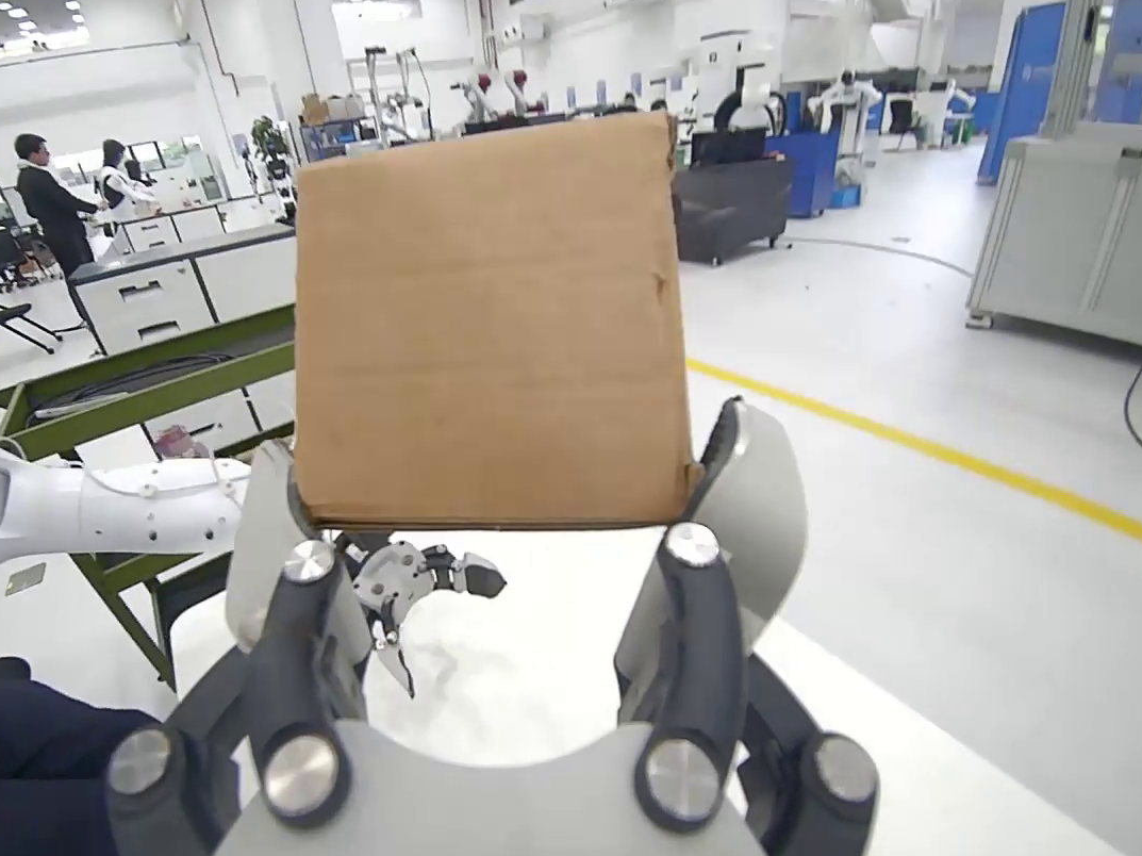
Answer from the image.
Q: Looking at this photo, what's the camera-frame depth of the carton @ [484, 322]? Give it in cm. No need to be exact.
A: The carton @ [484, 322] sits about 10 cm away.
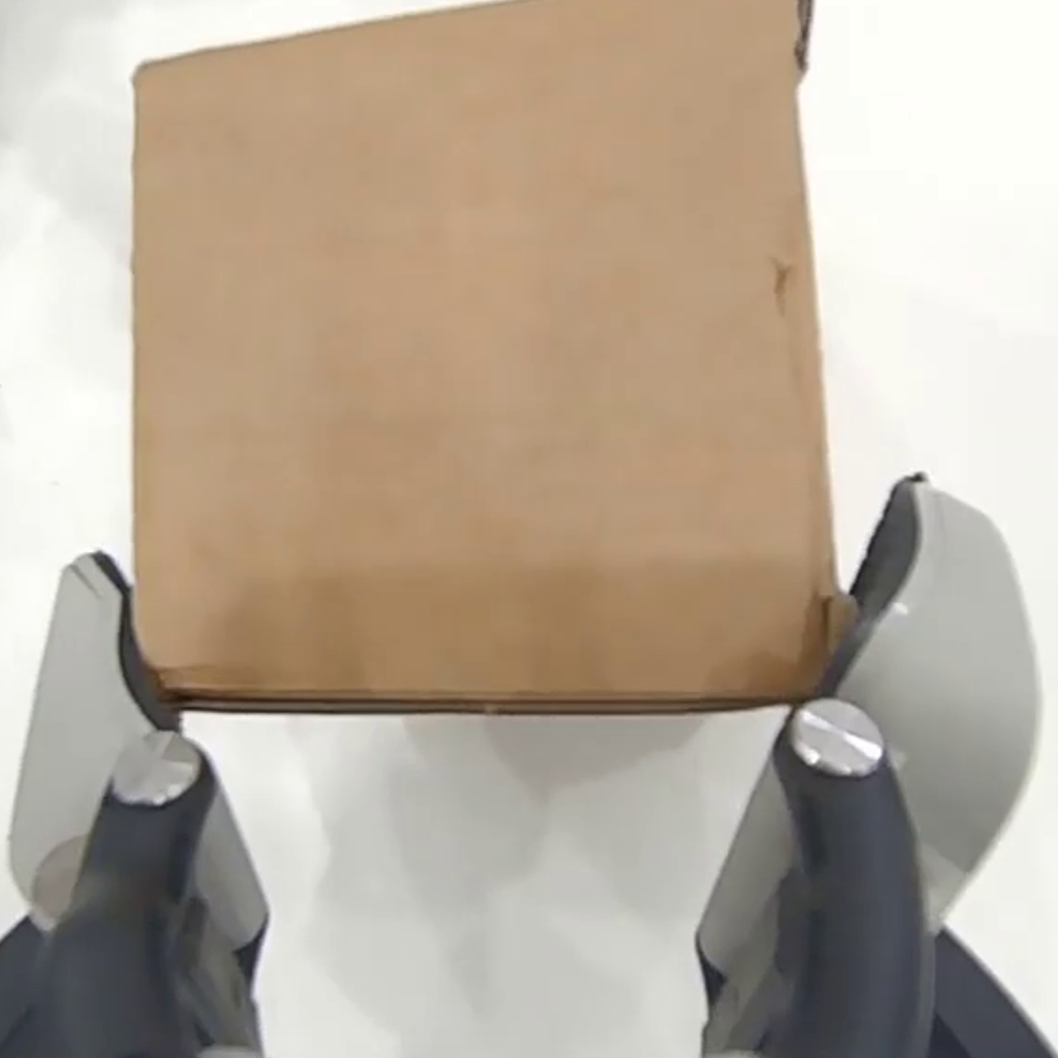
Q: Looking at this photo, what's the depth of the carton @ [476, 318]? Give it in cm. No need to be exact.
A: The carton @ [476, 318] sits about 10 cm away.
